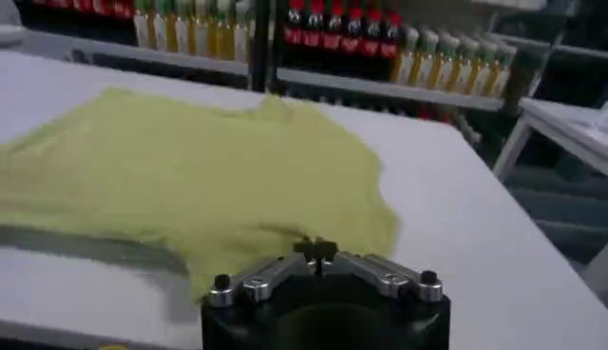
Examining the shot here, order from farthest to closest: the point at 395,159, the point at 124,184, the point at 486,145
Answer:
1. the point at 486,145
2. the point at 395,159
3. the point at 124,184

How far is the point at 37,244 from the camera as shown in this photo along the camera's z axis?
28.9 centimetres

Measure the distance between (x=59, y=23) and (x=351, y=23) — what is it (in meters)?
1.09

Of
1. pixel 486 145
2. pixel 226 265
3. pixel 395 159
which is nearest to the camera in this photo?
pixel 226 265

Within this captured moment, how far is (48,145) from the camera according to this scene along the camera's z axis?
420 mm

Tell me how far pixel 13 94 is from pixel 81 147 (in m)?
0.26

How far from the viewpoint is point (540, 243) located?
409 millimetres

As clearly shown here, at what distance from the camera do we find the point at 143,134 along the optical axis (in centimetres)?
49.2

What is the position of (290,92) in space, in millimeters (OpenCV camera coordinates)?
(-79, -393, 1403)

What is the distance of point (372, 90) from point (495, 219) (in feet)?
2.87

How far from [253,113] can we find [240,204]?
289mm

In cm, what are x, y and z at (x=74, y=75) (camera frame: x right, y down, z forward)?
(-49.7, -22.4, 66.3)

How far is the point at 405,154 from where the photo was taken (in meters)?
0.58

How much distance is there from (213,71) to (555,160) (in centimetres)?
246.3

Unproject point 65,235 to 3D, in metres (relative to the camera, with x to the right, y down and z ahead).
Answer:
(-0.237, 0.053, 0.304)

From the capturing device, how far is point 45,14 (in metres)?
1.14

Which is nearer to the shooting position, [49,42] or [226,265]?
[226,265]

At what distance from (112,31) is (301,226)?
1256 millimetres

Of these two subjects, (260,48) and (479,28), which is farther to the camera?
(479,28)

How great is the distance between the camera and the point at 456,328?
0.28 meters

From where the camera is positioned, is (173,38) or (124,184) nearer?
(124,184)

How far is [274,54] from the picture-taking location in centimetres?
114.7

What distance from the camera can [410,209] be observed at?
1.420 feet
